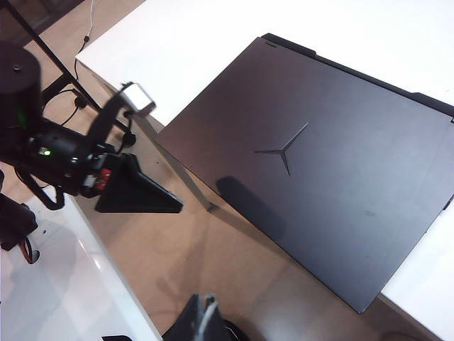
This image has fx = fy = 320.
- Ignoring left-right and up-down, how far ahead of the fingers along the tool axis is the small angular Y-shaped emblem (cm)? Leave out the unit.
= 30.2
- how much left or right till im lined up with the small angular Y-shaped emblem
I need it in cm. Leave out the unit. Use signs: + is right.
= +6.7
